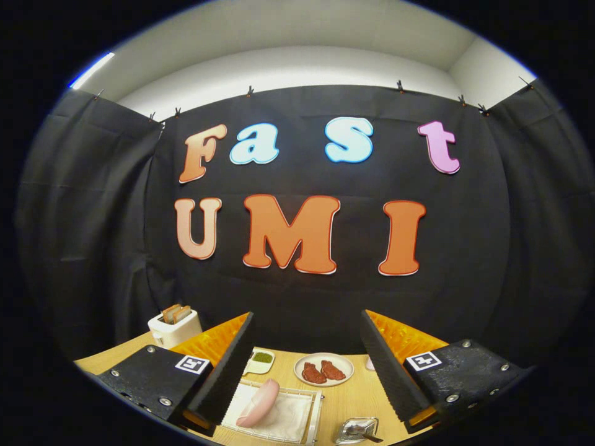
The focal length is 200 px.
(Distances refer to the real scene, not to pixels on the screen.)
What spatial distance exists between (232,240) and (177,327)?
42.3cm

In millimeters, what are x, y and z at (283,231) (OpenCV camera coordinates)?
(-48, 33, 698)

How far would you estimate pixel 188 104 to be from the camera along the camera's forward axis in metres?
0.956

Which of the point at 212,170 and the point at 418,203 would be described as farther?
the point at 212,170

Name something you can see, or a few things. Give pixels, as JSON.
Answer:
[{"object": "dark spoon", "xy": [357, 430]}, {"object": "pale pink plate", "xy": [258, 402]}, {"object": "light wooden table", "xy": [346, 402]}, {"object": "white wire dish rack", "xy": [300, 424]}]

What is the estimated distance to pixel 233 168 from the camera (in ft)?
2.529

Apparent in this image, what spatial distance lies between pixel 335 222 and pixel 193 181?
66.2cm

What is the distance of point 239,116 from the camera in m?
0.794

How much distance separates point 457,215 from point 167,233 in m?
1.256

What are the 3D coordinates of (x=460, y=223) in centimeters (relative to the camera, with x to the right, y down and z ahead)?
(57.8, -0.4, 55.6)

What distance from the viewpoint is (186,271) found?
80.9cm

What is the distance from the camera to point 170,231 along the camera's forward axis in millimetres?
846

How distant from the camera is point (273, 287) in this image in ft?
2.298

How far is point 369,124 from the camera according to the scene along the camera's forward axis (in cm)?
65.9

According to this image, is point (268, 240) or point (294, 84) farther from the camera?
point (294, 84)

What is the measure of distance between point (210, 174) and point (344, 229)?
613 mm

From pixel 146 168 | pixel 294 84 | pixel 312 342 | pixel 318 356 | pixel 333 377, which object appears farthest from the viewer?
pixel 146 168

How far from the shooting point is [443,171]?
0.586 metres
